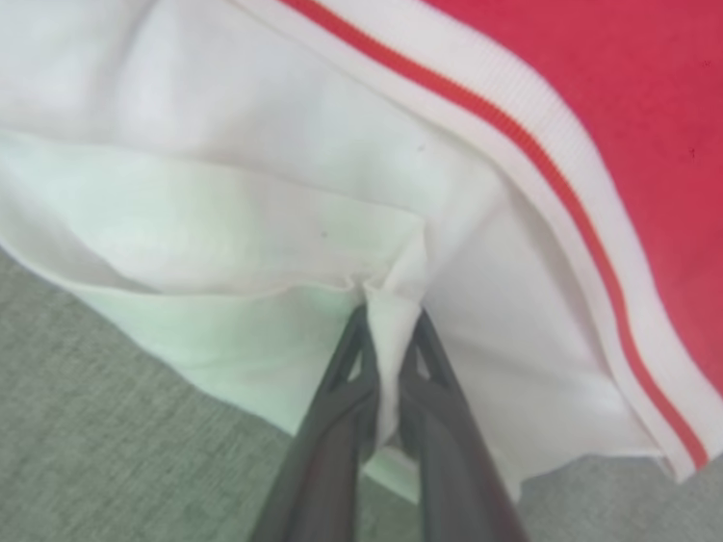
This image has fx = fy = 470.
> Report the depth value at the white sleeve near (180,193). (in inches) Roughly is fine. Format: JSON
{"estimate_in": 4}
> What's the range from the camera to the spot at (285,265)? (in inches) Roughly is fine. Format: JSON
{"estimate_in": 4}
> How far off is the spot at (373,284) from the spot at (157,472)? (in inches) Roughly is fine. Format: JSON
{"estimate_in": 2}
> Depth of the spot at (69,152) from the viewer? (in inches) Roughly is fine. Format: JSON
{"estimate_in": 3}
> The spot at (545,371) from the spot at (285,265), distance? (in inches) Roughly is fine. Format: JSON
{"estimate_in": 2}
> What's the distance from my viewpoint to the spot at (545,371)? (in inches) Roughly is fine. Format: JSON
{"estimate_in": 4}
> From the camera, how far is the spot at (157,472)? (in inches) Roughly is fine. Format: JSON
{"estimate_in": 4}
